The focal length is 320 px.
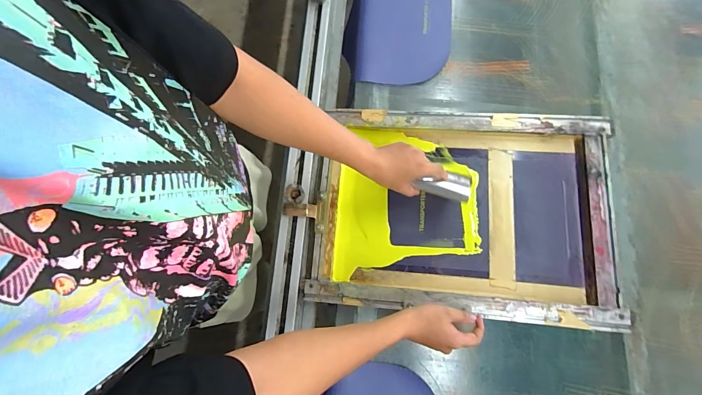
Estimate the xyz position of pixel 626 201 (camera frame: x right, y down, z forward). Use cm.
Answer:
(62.1, 0.9, 72.4)

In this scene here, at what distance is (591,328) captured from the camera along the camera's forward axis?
21.91 inches

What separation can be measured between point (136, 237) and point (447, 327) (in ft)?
1.449

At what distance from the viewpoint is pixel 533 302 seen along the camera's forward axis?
1.895 feet

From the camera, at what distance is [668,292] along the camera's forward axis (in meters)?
0.686

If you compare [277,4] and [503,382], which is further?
[277,4]

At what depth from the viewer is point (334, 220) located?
2.113ft

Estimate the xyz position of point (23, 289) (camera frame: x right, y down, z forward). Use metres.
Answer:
(-0.174, 0.049, 0.170)

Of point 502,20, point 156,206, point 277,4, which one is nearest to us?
point 156,206

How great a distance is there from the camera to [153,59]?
253 mm

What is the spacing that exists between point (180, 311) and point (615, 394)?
2.643 ft

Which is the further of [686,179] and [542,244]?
[686,179]

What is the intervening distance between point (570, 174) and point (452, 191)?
0.281 m

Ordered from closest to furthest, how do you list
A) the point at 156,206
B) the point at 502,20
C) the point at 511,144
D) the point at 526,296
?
the point at 156,206 → the point at 526,296 → the point at 511,144 → the point at 502,20

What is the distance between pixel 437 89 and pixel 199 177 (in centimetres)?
60.4

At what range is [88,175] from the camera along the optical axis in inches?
7.82

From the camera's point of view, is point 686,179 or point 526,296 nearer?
point 526,296

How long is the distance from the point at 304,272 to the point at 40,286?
0.497 m

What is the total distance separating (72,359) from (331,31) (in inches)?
30.14

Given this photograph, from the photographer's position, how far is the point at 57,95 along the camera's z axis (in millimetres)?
184

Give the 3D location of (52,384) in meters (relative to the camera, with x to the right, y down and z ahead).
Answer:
(-0.177, 0.111, 0.191)

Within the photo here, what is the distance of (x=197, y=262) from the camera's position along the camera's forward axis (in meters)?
0.330

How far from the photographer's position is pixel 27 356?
181mm
